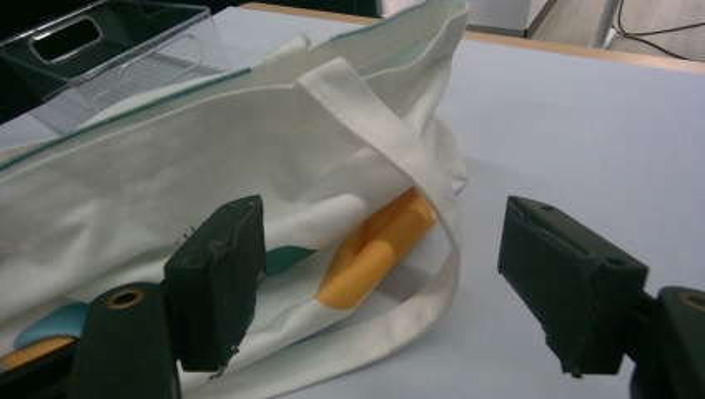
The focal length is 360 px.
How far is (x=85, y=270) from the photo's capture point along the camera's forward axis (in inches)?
6.87

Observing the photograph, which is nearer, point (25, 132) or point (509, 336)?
point (509, 336)

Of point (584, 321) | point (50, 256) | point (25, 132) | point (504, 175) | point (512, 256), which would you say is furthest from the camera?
point (25, 132)

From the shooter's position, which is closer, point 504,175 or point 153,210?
point 153,210

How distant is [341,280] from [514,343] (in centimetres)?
9.2

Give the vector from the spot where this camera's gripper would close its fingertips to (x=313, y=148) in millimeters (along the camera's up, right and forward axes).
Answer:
(32, -28, 68)

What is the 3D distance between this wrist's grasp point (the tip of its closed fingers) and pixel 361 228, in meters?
0.093

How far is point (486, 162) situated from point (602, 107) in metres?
0.114

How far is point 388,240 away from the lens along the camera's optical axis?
0.189m

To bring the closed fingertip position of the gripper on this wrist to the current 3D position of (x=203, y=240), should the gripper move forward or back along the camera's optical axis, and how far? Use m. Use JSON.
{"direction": "back", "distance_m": 0.039}

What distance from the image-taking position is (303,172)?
0.606 ft

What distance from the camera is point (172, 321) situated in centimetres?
6.4

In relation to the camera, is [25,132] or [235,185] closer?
[235,185]

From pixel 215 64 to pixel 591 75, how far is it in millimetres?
378

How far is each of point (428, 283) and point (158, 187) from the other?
14.9 centimetres

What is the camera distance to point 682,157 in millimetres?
242

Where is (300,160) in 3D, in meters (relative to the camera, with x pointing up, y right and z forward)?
(0.019, -0.026, 0.183)

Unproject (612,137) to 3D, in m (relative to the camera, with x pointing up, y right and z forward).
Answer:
(0.046, 0.192, 0.264)

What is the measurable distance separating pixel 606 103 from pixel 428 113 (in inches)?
7.51

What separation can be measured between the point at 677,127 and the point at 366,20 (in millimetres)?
378

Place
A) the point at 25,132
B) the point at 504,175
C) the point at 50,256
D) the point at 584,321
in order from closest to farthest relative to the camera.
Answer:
the point at 584,321
the point at 50,256
the point at 504,175
the point at 25,132

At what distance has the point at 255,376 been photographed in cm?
18.2

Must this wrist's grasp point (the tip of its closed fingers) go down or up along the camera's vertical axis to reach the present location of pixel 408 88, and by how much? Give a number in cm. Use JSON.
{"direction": "up", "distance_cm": 6.6}

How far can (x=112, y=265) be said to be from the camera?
180 millimetres

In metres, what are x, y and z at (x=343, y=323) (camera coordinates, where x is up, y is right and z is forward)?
(-0.068, -0.005, 0.198)

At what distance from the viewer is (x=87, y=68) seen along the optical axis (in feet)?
1.682

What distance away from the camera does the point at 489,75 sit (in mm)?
343
